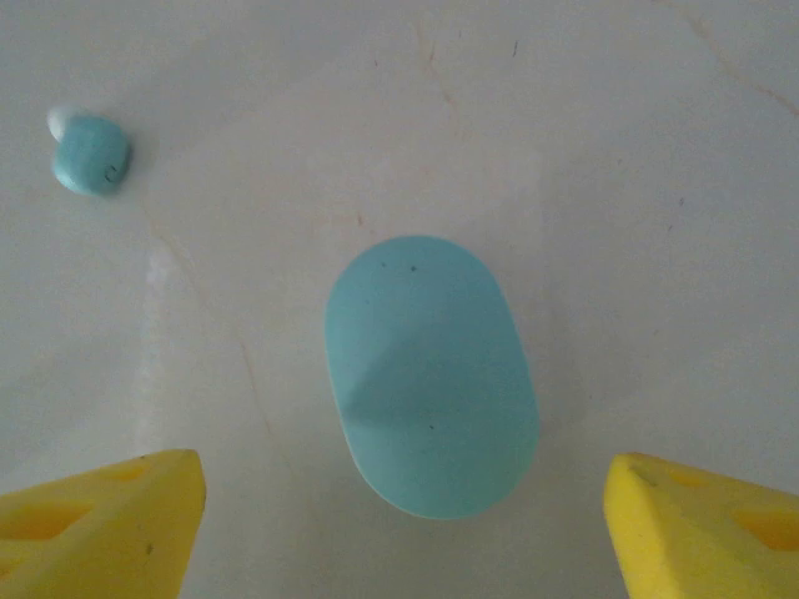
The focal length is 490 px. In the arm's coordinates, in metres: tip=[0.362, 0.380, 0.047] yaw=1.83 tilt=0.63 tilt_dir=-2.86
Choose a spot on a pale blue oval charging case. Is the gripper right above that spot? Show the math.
Pale blue oval charging case: pixel (432, 376)
Where the gripper would land: (404, 472)
Gap right in the picture ≈ 0.006 m
Gap up in the picture ≈ 0.018 m
Picture right, in the arm's axes = (cos(yaw), sin(yaw)) = (cos(1.83), sin(1.83)) = (-0.256, 0.967)
Picture up, in the arm's axes = (-sin(yaw), cos(yaw)) = (-0.967, -0.256)
Move = gap right × picture right + gap up × picture up = 0.006 × (-0.256, 0.967) + 0.018 × (-0.967, -0.256) = (-0.019, 0.001) m
New position = tip + move = (0.362, 0.380) + (-0.019, 0.001) = (0.343, 0.381) m
Length of the move = √((-0.019)² + 0.001²) = 0.019 m
Lined up (within 0.02 m)? 0.019 < 0.02, so yes
